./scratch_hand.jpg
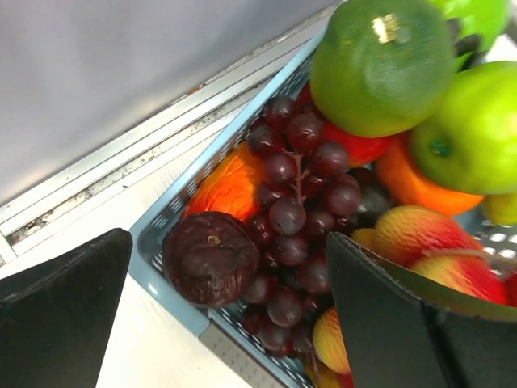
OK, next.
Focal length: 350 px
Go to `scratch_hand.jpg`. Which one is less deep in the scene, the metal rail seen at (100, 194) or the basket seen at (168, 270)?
the basket
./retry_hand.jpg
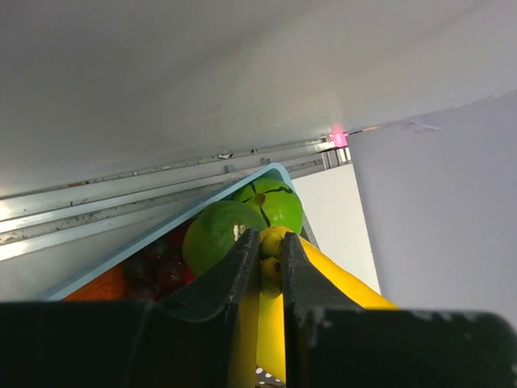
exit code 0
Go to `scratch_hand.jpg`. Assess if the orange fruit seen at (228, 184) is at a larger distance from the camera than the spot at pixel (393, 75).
yes
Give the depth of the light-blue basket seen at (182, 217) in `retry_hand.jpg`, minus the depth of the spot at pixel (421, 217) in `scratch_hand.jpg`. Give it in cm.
12.9 centimetres
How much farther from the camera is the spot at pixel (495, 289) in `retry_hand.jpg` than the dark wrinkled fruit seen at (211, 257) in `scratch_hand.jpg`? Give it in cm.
33.9 centimetres
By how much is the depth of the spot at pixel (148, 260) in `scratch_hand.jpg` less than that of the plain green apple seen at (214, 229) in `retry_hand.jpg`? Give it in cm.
9.0 centimetres
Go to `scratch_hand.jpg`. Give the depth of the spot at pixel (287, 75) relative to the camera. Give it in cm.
roughly 20.8 centimetres
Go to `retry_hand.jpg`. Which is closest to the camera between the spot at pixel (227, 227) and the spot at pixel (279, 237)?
the spot at pixel (279, 237)
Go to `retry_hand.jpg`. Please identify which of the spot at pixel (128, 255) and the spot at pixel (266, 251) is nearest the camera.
the spot at pixel (266, 251)
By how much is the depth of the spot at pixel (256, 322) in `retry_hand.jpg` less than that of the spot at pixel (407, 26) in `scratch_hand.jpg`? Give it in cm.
6.3 centimetres
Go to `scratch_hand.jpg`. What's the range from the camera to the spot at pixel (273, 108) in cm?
roughly 20.9 centimetres
